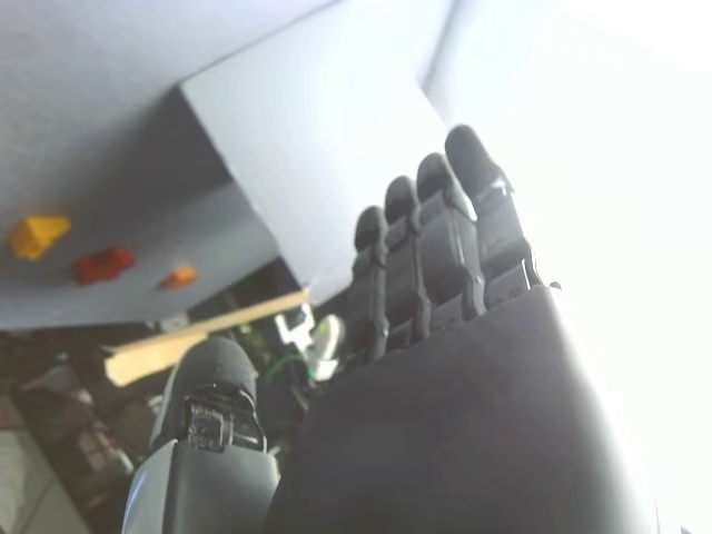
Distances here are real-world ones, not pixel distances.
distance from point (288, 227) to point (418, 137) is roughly 11.2 centimetres
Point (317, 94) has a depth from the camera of 25.7 centimetres.
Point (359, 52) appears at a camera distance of 26.2 centimetres.
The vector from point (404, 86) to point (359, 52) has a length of 4.0 centimetres.
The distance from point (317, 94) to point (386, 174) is 7.5 centimetres.
